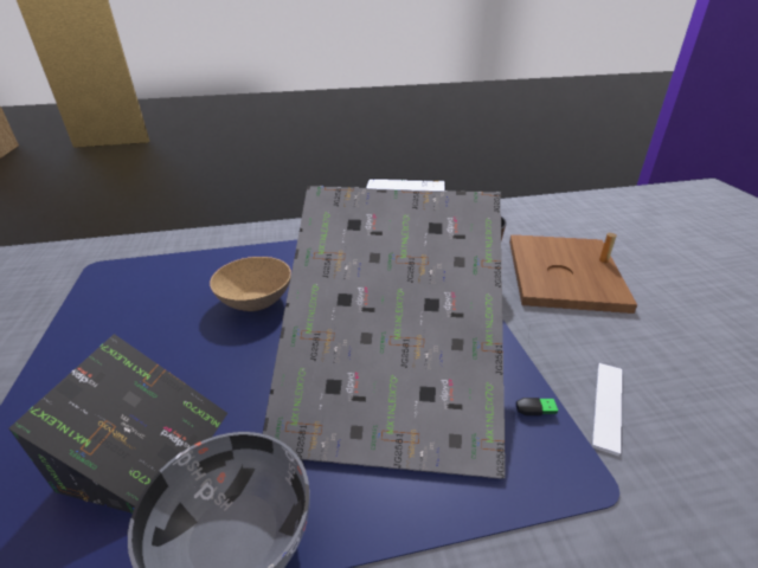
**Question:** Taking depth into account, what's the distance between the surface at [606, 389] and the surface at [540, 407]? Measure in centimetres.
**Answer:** roughly 7 centimeters

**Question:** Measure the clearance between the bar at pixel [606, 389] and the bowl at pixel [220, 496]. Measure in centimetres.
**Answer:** roughly 21 centimeters

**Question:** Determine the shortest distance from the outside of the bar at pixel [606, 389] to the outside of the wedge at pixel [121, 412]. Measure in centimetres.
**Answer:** roughly 28 centimeters

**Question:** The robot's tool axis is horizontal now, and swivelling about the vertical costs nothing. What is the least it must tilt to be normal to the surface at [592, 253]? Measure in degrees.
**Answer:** roughly 89°

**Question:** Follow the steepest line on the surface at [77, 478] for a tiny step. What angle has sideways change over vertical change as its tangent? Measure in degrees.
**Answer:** roughly 0°

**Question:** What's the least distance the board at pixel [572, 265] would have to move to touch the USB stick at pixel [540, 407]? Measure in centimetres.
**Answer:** roughly 14 centimeters

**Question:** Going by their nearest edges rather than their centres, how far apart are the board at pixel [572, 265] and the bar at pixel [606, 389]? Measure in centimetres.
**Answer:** roughly 8 centimeters

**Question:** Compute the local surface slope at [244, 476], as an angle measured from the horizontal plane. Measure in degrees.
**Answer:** roughly 39°

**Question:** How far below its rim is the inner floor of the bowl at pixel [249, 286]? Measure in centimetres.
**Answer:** roughly 3 centimeters

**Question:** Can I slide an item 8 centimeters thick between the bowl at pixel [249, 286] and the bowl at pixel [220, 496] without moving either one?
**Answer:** yep

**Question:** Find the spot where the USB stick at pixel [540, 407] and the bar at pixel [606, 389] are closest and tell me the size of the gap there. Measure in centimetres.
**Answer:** roughly 3 centimeters

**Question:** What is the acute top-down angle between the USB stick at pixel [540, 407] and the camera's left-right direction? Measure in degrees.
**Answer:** roughly 1°

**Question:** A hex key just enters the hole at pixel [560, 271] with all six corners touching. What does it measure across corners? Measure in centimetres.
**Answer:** roughly 3 centimeters

